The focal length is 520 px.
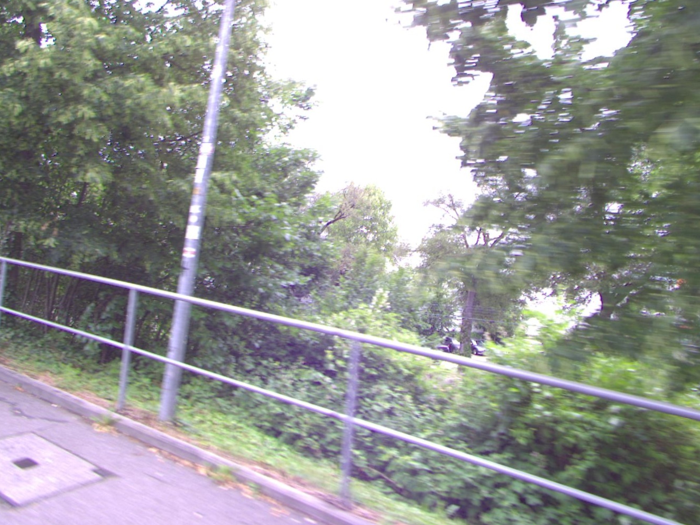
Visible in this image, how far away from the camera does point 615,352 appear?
2.91 metres

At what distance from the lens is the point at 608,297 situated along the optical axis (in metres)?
2.88

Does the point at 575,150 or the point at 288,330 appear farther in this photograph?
the point at 288,330

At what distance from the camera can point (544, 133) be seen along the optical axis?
3.28 meters

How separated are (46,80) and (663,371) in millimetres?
4658

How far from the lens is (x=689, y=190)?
3095 mm

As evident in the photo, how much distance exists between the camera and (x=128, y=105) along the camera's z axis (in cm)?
468

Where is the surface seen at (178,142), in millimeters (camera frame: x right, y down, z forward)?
(-2379, -1607, 7269)

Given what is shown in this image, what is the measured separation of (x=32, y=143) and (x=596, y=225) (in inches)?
196

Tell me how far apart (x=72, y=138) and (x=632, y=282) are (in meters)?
4.55

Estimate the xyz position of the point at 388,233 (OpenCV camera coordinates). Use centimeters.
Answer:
(372, -268, 4977)

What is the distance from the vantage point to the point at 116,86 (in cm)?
480

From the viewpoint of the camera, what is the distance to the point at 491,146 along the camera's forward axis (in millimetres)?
3135

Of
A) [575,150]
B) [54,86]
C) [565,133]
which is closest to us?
[575,150]

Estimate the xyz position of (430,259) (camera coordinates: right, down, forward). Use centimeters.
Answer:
(496, -18, 3197)

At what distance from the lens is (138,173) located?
557 centimetres

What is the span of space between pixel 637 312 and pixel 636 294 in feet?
0.33

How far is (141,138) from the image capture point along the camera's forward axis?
5016 millimetres

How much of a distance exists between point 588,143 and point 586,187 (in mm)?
260

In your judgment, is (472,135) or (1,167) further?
(1,167)

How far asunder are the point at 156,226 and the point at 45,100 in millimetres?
2350

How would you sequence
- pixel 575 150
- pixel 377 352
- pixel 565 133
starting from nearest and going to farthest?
1. pixel 575 150
2. pixel 565 133
3. pixel 377 352

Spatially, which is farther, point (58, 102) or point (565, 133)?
point (58, 102)
